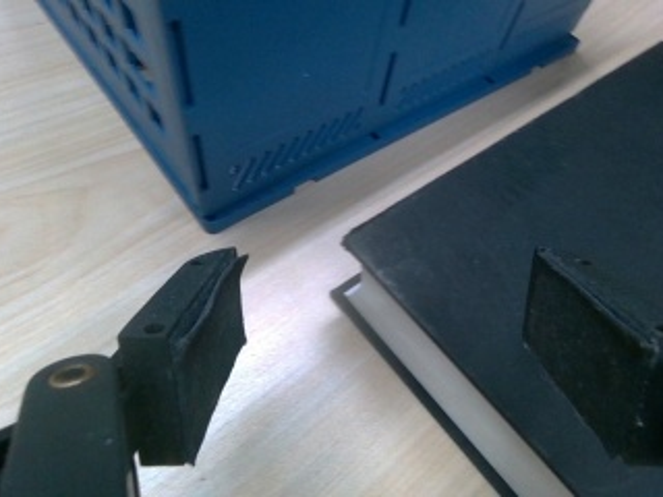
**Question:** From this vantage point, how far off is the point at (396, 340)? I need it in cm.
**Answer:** Maybe 14.5 cm.

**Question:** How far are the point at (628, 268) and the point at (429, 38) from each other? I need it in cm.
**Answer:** It comes to 11.1 cm.

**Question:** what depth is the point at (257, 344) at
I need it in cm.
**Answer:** It's roughly 15.2 cm from the lens.

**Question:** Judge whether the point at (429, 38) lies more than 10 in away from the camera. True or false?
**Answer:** False

